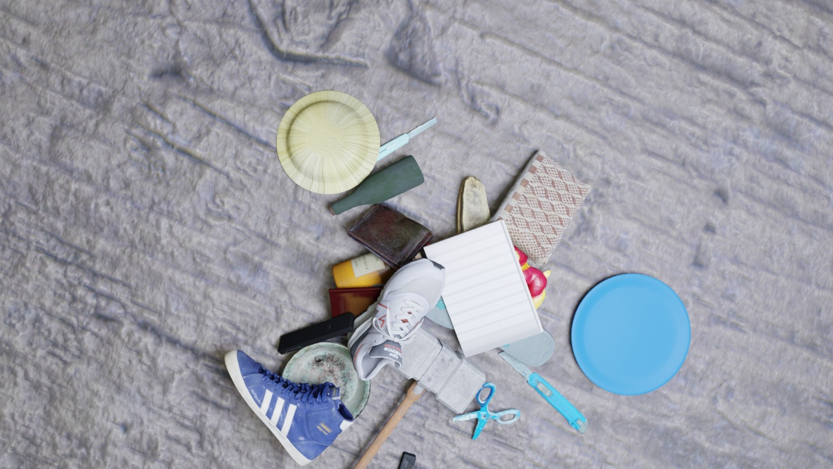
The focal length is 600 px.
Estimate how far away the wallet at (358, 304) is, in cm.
104.0
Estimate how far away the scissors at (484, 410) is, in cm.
107.3
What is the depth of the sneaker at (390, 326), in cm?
96.9
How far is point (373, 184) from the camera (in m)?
1.026
